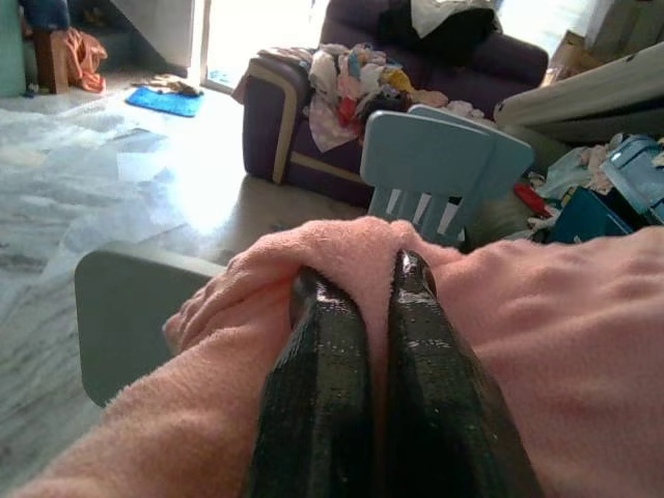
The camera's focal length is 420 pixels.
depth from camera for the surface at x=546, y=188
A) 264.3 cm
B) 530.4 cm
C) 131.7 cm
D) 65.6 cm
C
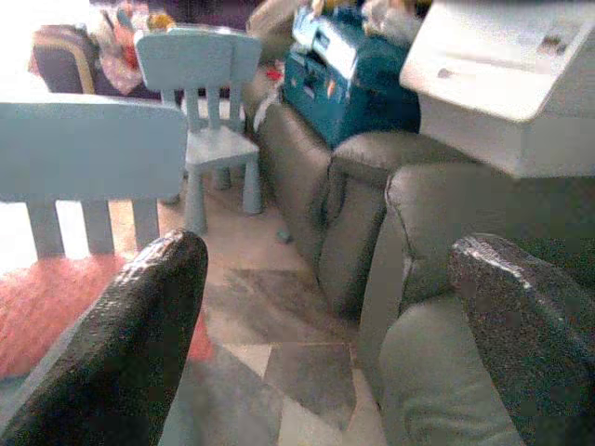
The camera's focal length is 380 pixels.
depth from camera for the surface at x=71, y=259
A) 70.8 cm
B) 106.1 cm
A
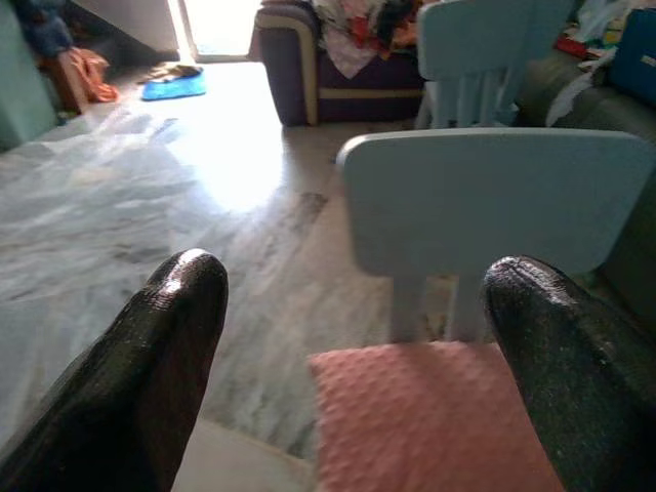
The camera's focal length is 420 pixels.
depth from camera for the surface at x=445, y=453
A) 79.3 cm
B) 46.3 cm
B
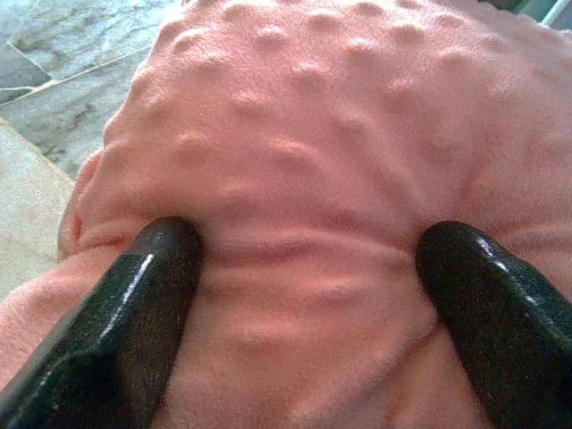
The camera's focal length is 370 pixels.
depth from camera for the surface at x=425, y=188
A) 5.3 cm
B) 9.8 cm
B
